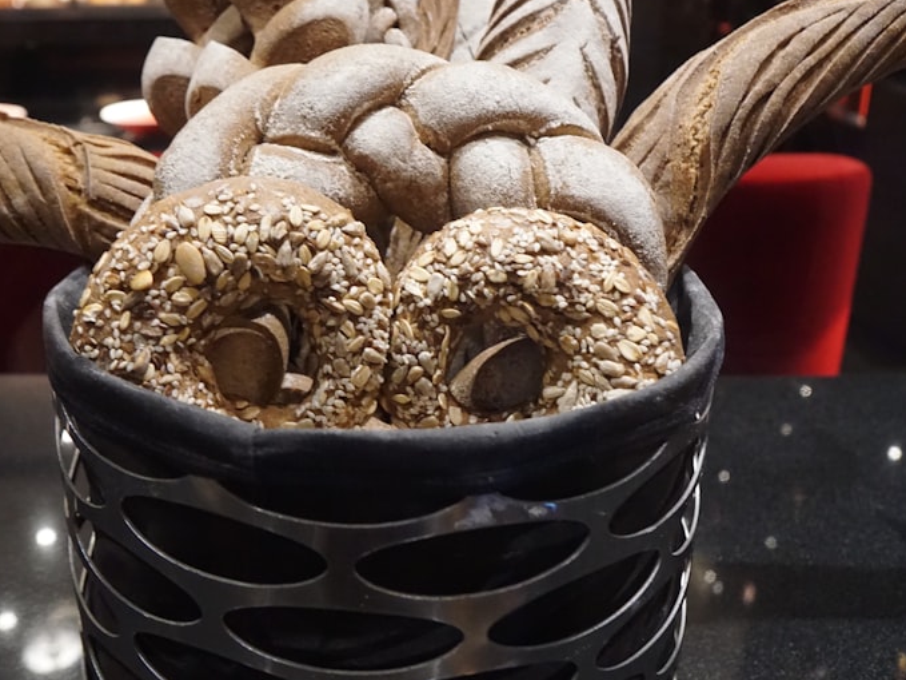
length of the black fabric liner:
20.5 cm
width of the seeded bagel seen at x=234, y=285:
11.5 cm
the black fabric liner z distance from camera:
36.3 cm
